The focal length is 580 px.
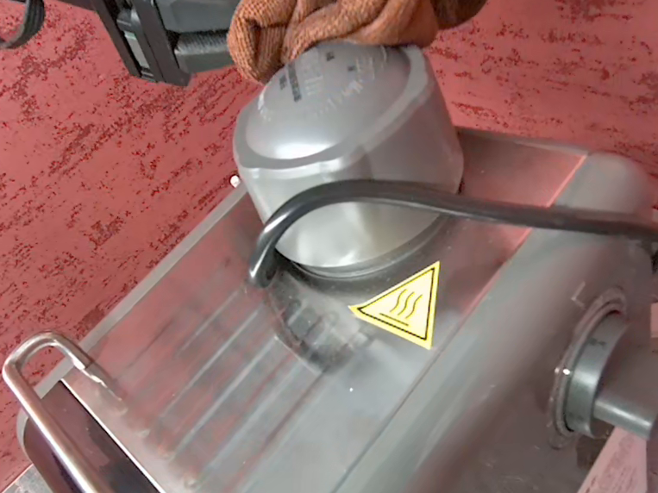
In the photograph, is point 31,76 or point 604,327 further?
point 31,76

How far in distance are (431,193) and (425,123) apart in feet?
0.07

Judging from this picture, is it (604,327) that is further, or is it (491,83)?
(491,83)

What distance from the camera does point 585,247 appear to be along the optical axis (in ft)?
0.60

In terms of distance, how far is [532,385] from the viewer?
0.17 metres

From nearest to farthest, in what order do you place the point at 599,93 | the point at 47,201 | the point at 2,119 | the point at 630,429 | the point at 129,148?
1. the point at 630,429
2. the point at 599,93
3. the point at 2,119
4. the point at 47,201
5. the point at 129,148

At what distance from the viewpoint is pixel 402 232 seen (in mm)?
189

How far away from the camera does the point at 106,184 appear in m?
0.65

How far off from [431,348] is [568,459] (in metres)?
0.08

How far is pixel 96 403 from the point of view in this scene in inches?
8.15

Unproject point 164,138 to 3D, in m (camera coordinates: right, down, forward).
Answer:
(-0.187, -0.111, 0.682)

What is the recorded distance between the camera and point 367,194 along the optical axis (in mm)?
171

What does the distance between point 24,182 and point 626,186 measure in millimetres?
573

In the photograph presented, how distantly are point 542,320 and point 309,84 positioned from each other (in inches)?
3.86

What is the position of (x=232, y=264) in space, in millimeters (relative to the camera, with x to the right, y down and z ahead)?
(-39, 8, 235)

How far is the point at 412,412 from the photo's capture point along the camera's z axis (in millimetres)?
157

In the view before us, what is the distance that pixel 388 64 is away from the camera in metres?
0.19

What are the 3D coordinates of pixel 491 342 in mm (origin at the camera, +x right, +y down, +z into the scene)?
(47, 27, 167)

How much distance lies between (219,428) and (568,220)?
124 mm

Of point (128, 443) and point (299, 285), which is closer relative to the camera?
point (128, 443)

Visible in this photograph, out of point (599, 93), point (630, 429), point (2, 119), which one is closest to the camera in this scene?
point (630, 429)

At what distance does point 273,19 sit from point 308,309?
95 millimetres

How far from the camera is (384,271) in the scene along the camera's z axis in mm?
196
